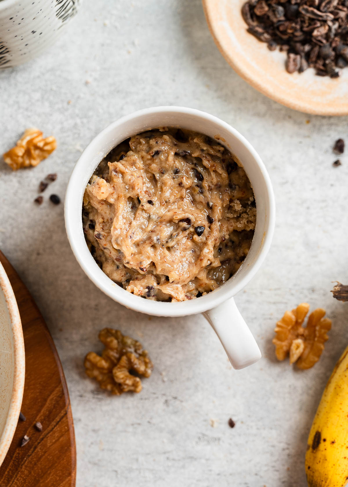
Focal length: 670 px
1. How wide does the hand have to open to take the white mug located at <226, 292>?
80 millimeters
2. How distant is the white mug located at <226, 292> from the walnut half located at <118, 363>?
86 millimeters
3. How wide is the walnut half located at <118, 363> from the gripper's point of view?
28 millimeters
